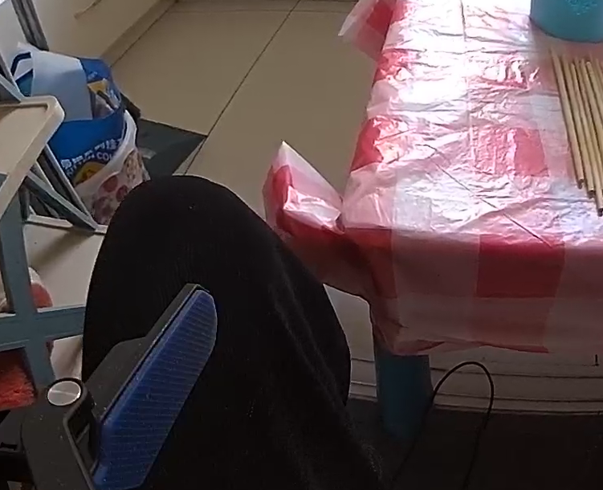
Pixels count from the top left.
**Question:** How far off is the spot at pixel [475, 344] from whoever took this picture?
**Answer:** ~36 centimetres

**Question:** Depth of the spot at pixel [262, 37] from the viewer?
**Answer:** ~134 centimetres

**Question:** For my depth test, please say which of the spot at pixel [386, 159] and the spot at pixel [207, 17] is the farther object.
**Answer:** the spot at pixel [207, 17]

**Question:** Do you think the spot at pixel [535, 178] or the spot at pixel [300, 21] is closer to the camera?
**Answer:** the spot at pixel [535, 178]

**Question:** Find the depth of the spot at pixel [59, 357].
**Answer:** ~41 centimetres

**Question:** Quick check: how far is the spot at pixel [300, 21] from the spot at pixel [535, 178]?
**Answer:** ~122 centimetres

